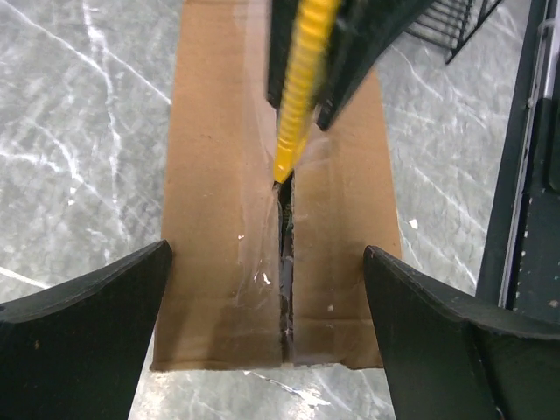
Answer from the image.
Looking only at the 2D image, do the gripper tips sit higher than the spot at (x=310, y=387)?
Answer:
yes
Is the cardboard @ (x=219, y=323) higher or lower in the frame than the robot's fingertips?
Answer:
lower
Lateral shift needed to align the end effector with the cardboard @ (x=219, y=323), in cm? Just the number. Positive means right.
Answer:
-1.9
